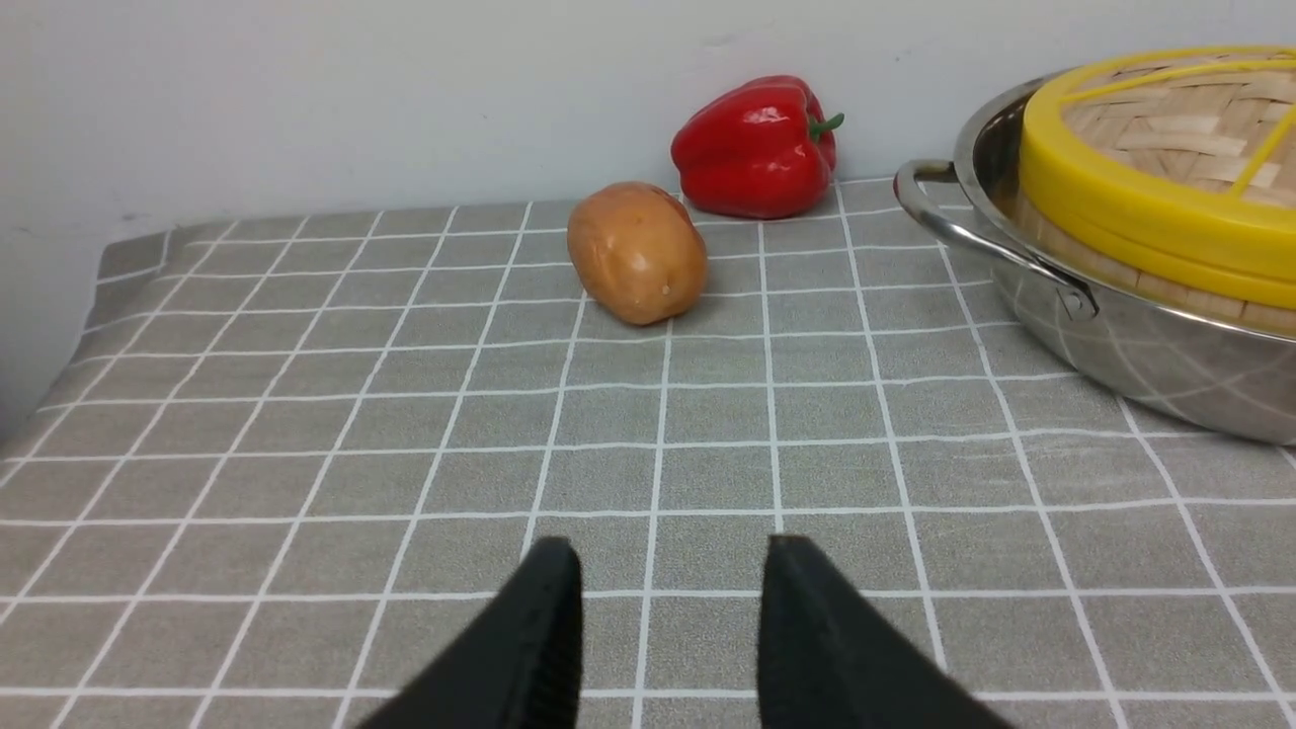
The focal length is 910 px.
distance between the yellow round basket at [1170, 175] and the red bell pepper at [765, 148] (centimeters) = 19.3
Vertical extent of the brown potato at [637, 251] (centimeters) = 5.5
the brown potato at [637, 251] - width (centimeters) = 6.0
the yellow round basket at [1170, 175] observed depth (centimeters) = 39.4
